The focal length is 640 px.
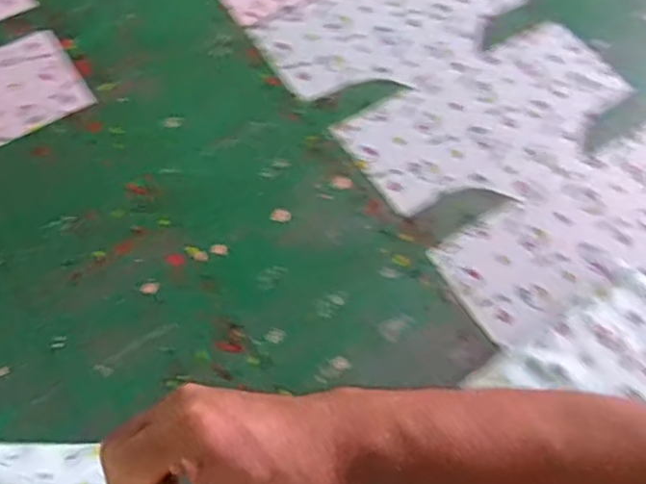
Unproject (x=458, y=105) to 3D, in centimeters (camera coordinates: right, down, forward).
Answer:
(14.5, -15.4, 76.0)

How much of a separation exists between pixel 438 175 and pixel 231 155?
8.65 inches

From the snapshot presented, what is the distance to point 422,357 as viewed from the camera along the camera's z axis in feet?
2.046

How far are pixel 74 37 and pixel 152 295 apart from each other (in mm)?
341

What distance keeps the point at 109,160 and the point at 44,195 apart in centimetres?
7.8

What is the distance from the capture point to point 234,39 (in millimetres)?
740

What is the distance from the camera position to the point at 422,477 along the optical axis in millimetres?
384

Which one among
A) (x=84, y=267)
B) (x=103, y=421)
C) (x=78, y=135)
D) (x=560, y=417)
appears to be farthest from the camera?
(x=78, y=135)

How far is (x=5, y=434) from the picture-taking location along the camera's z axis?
19.98 inches

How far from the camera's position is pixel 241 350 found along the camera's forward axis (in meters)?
0.594

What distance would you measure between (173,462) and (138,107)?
0.458m

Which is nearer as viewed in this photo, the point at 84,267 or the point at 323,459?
the point at 323,459

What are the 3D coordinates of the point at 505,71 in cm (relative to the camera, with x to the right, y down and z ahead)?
(20.5, -20.1, 80.3)

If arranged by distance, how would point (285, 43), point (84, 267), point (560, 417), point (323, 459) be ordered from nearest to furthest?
point (323, 459) < point (560, 417) < point (84, 267) < point (285, 43)

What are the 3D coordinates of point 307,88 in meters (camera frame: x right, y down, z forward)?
(-0.020, -0.175, 0.732)

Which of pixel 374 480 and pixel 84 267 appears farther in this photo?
pixel 84 267

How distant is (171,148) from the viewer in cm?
66.8

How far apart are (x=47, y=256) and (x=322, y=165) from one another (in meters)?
0.300

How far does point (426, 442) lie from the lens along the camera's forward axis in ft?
1.246

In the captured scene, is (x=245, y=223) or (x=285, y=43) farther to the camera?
(x=285, y=43)

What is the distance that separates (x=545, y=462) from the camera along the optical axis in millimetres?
389

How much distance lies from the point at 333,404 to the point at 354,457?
0.107ft

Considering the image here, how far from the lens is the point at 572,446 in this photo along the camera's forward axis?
0.393 metres
